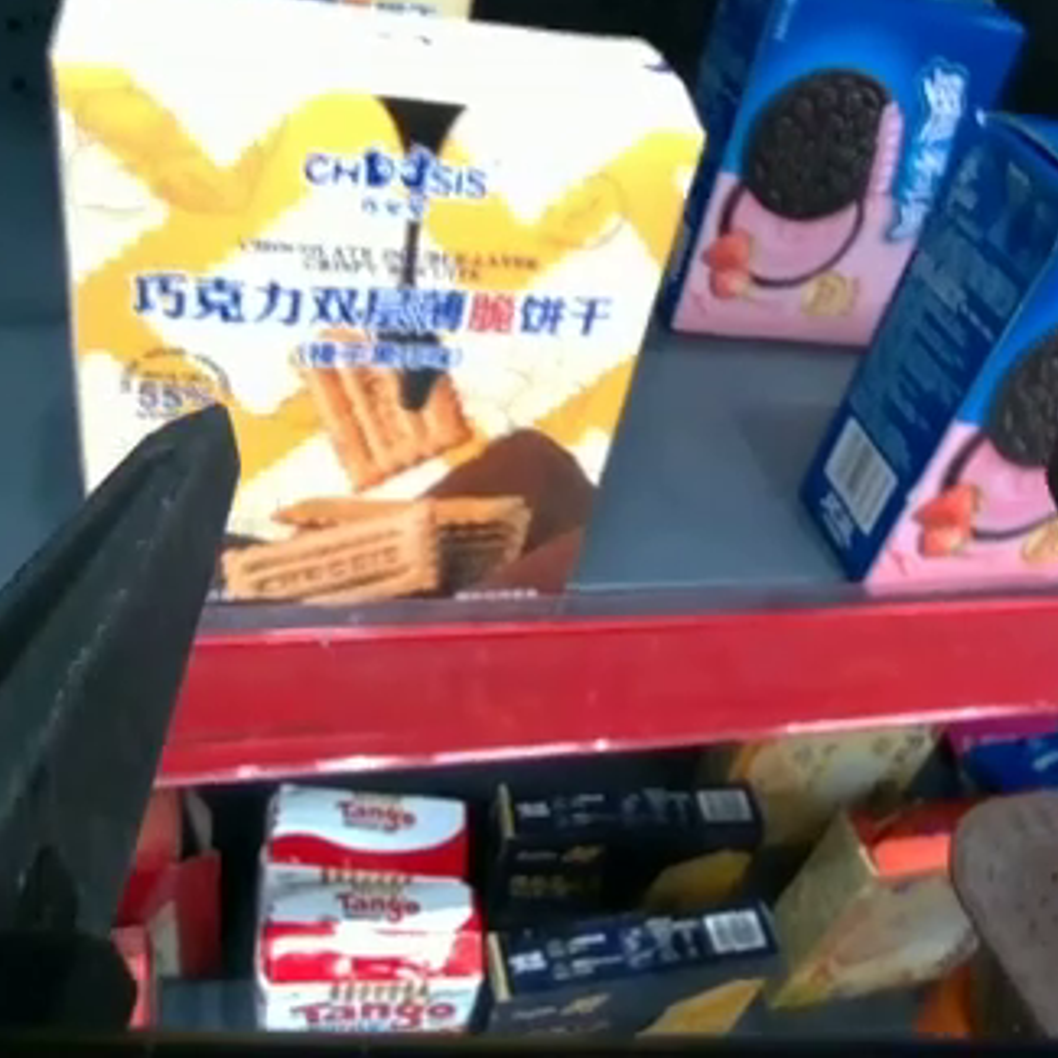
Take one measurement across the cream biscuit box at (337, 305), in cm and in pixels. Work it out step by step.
Actual span ≈ 11.6 cm
Endpoints: (69, 270), (640, 346)
Span in the image = √((640 − 69)² + (346 − 270)²) = 576 px
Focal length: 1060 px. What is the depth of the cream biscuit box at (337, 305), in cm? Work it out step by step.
Distance from the camera = focal length × actual span ÷ span in the image = 1060 × 11.6 ÷ 576 = 21.3 cm
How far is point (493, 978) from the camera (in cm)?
52.3
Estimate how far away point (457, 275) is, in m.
0.21
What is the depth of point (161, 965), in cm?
57.1
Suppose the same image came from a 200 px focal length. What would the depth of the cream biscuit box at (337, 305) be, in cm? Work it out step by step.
Distance from the camera = focal length × actual span ÷ span in the image = 200 × 11.6 ÷ 576 = 4.0 cm
